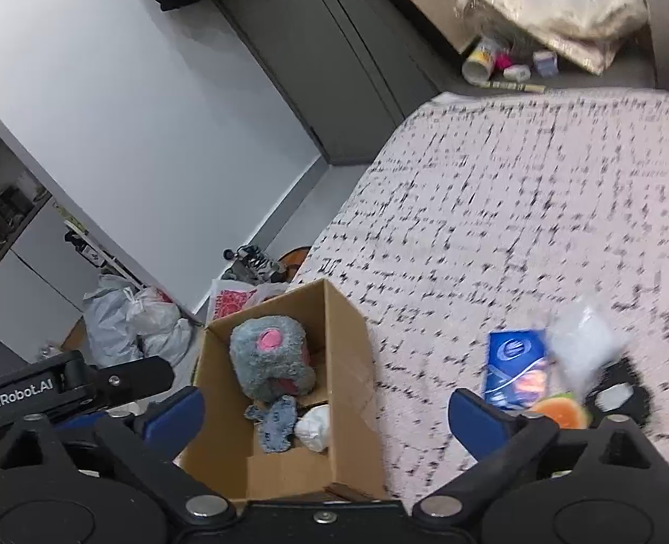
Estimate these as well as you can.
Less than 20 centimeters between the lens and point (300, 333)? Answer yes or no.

No.

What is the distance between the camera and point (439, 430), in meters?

Close to 0.310 meters.

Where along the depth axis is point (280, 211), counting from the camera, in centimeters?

The depth is 162.8 centimeters.

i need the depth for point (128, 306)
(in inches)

It's 52.4 inches away.

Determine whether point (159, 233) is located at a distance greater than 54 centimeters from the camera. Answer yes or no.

Yes.

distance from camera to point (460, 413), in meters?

Around 0.113 meters.

